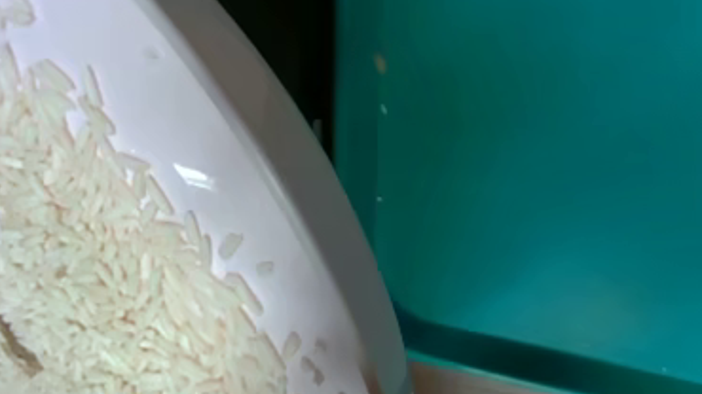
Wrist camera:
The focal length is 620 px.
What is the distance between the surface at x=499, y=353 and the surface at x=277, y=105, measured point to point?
228 millimeters.
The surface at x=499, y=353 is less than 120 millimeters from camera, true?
No.
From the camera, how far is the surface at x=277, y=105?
85 millimeters.
